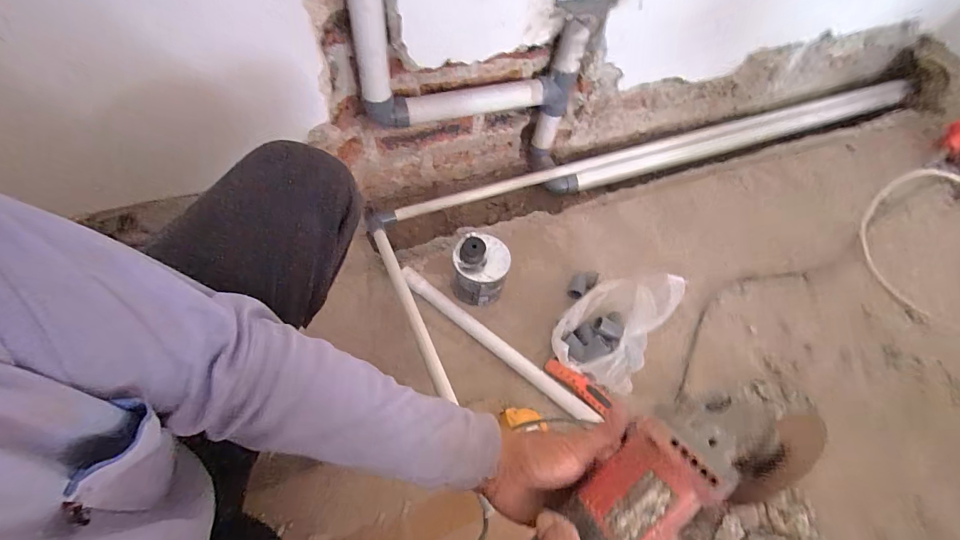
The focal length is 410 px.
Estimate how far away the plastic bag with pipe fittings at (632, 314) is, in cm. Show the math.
Edge pixels: (673, 274), (608, 391)
True span ≈ 21.7 cm
Span in the image = sqrt((673 - 608)^2 + (391 - 274)^2) = 134 px
Distance from the camera = focal length * true span / span in the image = 410 * 21.7 / 134 = 66.4 cm
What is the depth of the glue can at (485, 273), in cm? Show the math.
Edge pixels: (481, 233), (481, 306)
True span ≈ 12.6 cm
Span in the image = 306 - 233 = 73 px
Distance from the camera = focal length * true span / span in the image = 410 * 12.6 / 73 = 70.8 cm
